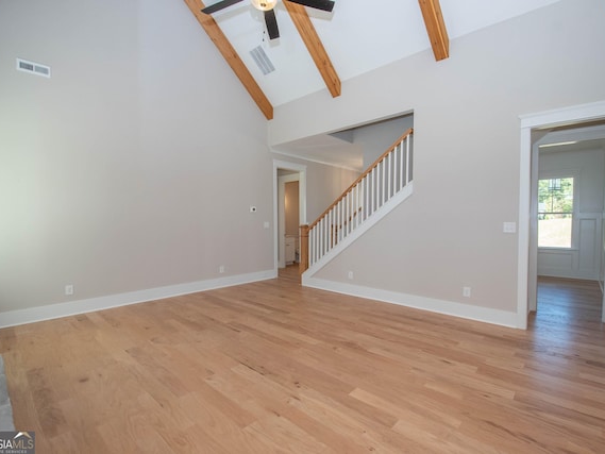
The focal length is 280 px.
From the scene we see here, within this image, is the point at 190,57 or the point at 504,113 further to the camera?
the point at 190,57

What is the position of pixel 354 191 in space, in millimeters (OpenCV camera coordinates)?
(908, -613, 4852)

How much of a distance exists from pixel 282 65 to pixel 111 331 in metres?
4.68

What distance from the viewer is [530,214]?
317 centimetres

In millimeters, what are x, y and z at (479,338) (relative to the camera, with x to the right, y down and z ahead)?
(1821, 1150, 2854)

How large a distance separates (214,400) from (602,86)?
14.3 feet

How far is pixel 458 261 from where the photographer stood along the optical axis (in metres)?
3.52

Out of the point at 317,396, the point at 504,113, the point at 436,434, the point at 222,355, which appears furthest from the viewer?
the point at 504,113

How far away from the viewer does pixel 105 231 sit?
3.97 metres

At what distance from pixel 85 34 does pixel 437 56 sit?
4.62 meters

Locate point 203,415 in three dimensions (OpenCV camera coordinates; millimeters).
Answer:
(-619, 1179, 1766)

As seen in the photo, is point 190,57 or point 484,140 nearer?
point 484,140

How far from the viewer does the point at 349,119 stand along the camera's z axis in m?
4.51

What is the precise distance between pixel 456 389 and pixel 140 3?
6135 mm

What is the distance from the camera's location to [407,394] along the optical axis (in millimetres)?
1930

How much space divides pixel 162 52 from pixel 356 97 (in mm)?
3159

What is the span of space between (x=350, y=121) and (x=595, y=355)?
3.97 meters

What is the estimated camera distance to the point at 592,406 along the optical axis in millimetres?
1790

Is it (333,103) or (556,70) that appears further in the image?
(333,103)

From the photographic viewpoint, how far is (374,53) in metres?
4.01

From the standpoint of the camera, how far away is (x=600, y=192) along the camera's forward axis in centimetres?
555

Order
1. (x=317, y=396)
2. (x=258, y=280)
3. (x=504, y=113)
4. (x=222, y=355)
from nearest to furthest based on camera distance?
(x=317, y=396), (x=222, y=355), (x=504, y=113), (x=258, y=280)

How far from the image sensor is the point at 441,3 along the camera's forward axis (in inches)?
128
